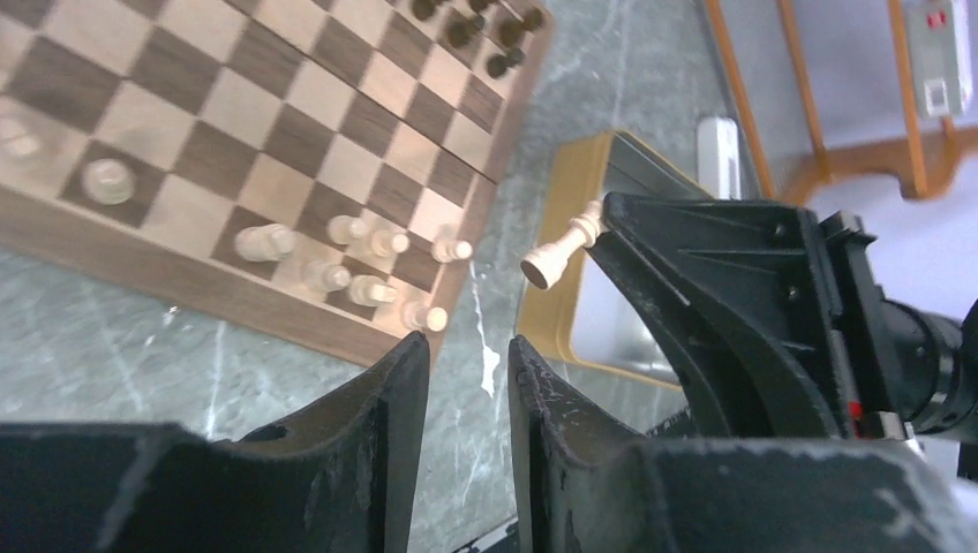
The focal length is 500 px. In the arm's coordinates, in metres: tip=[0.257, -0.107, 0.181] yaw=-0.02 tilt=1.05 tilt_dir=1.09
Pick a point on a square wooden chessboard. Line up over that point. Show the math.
Square wooden chessboard: at (286, 112)
Going straight down, the gripper lands at: (306, 311)
Gap right in the image ≈ -0.013 m
Gap up in the image ≈ 0.104 m
Image right, in the arm's axes = (cos(yaw), sin(yaw)) = (cos(-0.02), sin(-0.02)) = (1.000, -0.020)
Image up, in the arm's axes = (-sin(yaw), cos(yaw)) = (0.020, 1.000)
Move = gap right × image right + gap up × image up = -0.013 × (1.000, -0.020) + 0.104 × (0.020, 1.000) = (-0.011, 0.104) m
New position = tip + move = (0.257, -0.107) + (-0.011, 0.104) = (0.246, -0.003) m
Length of the move = √((-0.011)² + 0.104²) = 0.105 m
Lined up before moving (within 0.02 m)? 0.105 ≥ 0.02, so no
